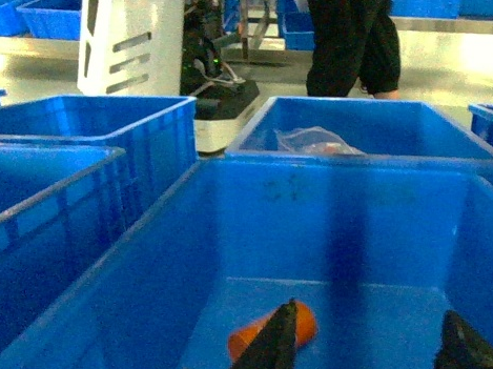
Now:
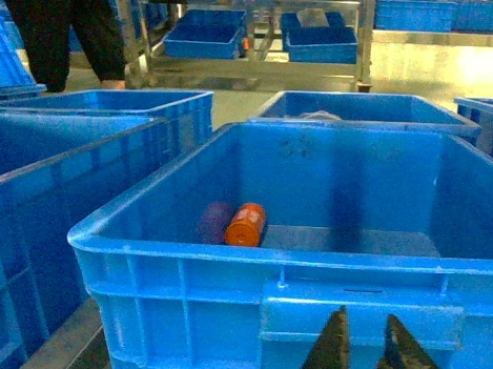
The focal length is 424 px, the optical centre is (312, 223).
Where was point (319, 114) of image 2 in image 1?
[314, 129]
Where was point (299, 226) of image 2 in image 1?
[288, 280]
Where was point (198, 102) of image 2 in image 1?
[176, 113]
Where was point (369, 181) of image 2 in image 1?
[374, 229]
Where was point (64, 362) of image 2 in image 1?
out of view
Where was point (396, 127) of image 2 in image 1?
[408, 164]
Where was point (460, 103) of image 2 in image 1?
[476, 112]
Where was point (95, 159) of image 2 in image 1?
[13, 232]
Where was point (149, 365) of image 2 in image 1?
out of view
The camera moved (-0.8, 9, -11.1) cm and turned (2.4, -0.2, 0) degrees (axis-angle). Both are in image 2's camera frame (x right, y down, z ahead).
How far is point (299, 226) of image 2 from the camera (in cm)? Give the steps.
Same point in image 1: (288, 280)
Lens distortion: small
Without the rotation = (288, 280) rotated by (-2.4, 0.2, 0) degrees = (289, 298)
Disparity in y = 298 − 226 = 72 px
Pixels from centre = 298 − 223 = 75 px
Depth = (focal length × move down − pixels from centre × move ahead) ÷ disparity = (424 × 9 − 75 × (-11.1)) ÷ 72 = (3816 − (-832.5)) ÷ 72 = 4648.5 ÷ 72 = 64.6 cm
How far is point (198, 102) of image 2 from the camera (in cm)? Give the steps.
Same point in image 1: (176, 113)
Lens distortion: small
Without the rotation = (176, 113) rotated by (-2.4, 0.2, 0) degrees = (179, 132)
Disparity in y = 132 − 102 = 30 px
Pixels from centre = 132 − 223 = -91 px
Depth = (focal length × move down − pixels from centre × move ahead) ÷ disparity = (424 × 9 − (-91) × (-11.1)) ÷ 30 = (3816 − 1010.1) ÷ 30 = 2805.9 ÷ 30 = 93.5 cm
